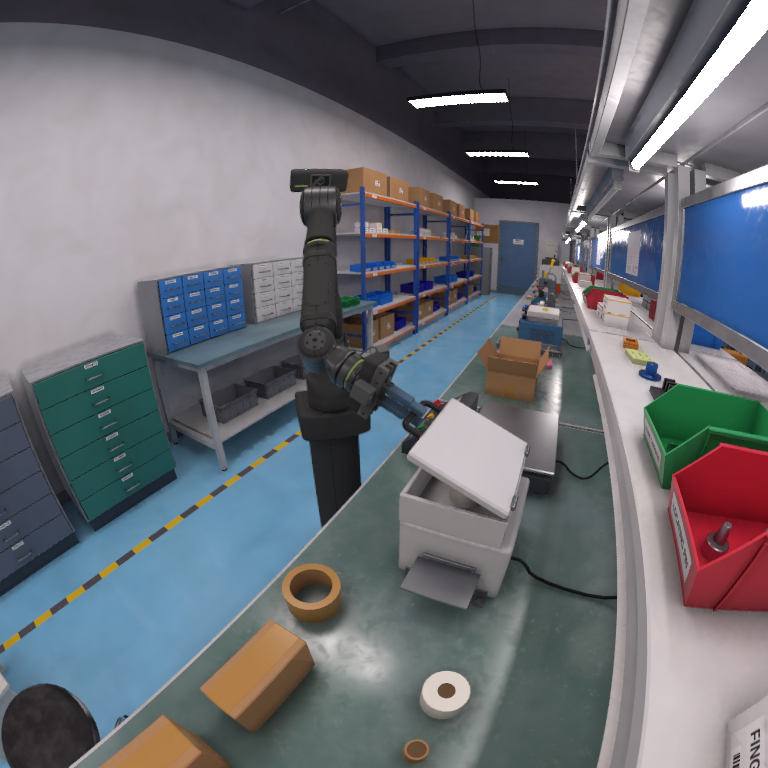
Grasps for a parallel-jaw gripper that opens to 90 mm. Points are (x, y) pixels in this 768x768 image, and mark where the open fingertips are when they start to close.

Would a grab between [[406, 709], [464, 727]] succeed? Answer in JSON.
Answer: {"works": false, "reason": "slips"}

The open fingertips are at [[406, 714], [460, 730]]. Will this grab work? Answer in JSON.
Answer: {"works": false, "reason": "slips"}

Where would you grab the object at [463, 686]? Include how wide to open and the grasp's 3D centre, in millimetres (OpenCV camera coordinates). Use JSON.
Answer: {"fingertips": [[415, 687], [472, 705]], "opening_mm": 89, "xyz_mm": [86, 451, 369]}

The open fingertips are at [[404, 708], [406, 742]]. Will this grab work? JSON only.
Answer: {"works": false, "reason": "finger_hits_object"}

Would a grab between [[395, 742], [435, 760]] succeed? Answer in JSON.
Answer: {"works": true}

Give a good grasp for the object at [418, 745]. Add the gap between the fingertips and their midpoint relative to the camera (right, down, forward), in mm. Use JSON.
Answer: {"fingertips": [[396, 746], [433, 758]], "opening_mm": 53, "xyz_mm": [41, 485, 288]}

